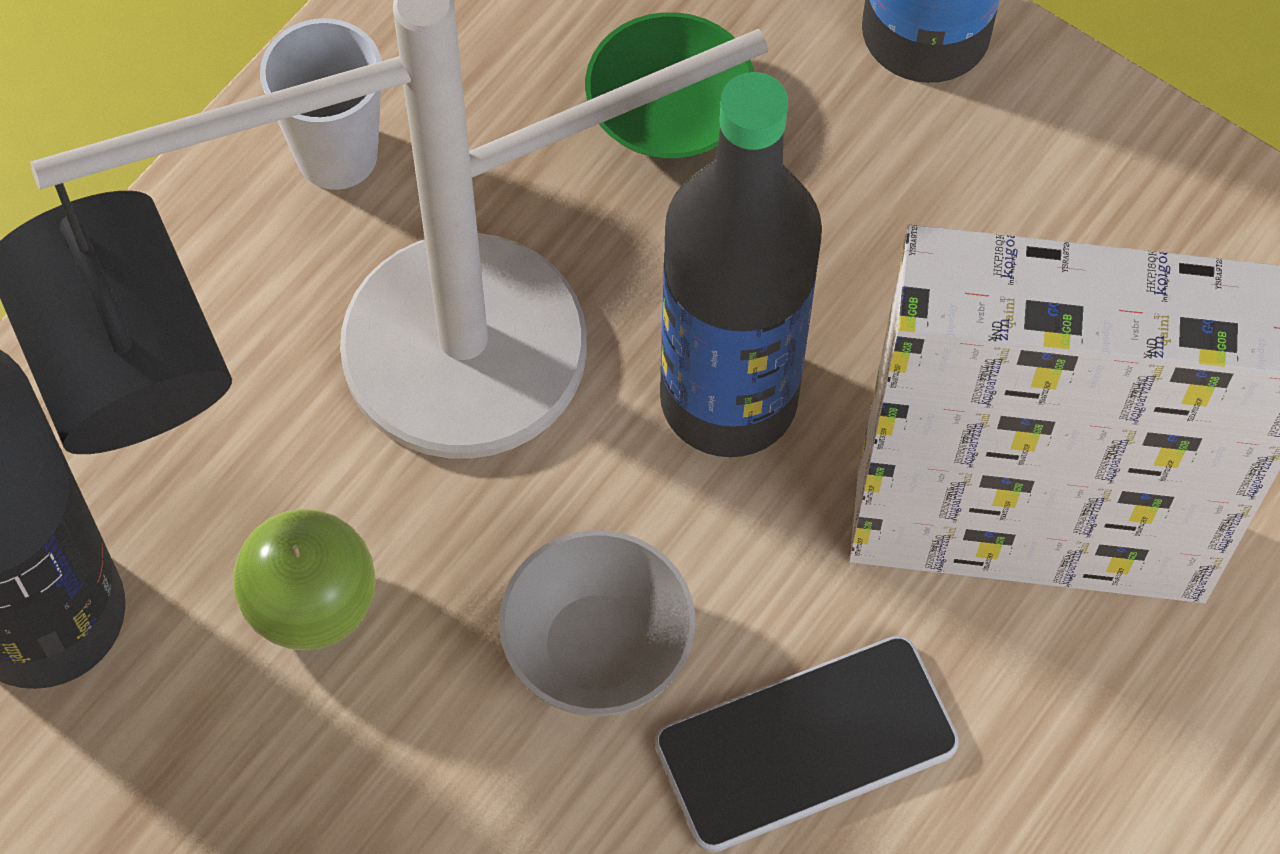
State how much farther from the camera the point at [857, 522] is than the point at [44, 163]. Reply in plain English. Around 22 cm deeper.
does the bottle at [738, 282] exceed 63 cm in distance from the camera Yes.
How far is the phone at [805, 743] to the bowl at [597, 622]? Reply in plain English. That's roughly 13 cm.
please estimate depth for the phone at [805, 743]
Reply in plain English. It's 135 cm away.
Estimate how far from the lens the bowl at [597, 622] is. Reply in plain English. It's roughly 138 cm from the lens.
